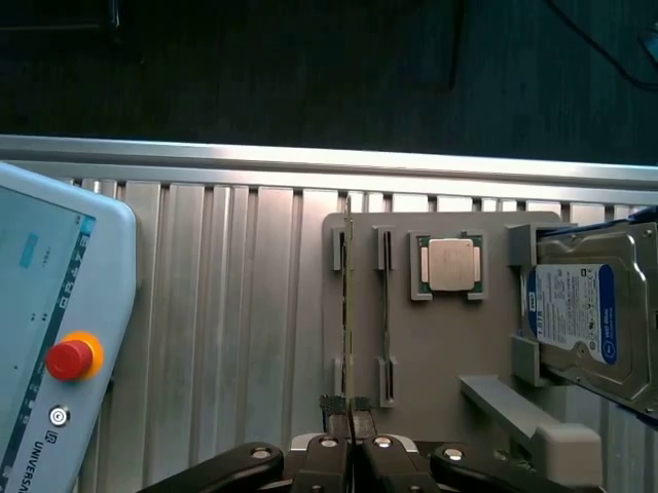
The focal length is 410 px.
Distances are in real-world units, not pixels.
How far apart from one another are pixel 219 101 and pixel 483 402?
46.46 inches

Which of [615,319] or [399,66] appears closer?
[615,319]

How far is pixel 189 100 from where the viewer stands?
1.227m

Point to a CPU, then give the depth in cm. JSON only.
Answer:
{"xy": [452, 266], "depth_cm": 33.6}

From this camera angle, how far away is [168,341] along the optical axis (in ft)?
1.161

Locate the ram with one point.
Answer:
[349, 298]

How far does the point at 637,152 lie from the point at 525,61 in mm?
451

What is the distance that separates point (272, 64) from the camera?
48.87 inches

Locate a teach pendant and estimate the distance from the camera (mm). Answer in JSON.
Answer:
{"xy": [51, 308], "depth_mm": 320}

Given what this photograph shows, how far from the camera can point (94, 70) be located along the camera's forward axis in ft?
4.032

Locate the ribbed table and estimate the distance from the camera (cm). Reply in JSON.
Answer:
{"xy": [236, 308], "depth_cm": 35.6}

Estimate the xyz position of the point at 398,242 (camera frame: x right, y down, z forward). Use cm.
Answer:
(6.1, -0.7, 35.0)

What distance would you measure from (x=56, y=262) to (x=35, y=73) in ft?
4.122

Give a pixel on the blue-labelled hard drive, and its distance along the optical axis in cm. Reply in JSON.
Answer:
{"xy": [587, 312], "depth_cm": 25.4}

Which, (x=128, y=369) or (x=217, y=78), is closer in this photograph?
(x=128, y=369)

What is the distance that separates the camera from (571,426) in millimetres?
215

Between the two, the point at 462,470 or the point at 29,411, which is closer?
the point at 462,470

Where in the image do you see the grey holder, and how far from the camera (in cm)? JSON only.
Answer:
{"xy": [431, 348], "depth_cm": 34.6}

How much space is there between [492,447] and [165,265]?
1.068 ft

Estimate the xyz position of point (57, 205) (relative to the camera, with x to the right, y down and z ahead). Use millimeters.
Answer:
(-218, -36, 322)

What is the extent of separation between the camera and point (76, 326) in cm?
31.7

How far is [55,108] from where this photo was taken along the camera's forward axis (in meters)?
1.213

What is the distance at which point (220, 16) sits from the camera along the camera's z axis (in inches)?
49.27
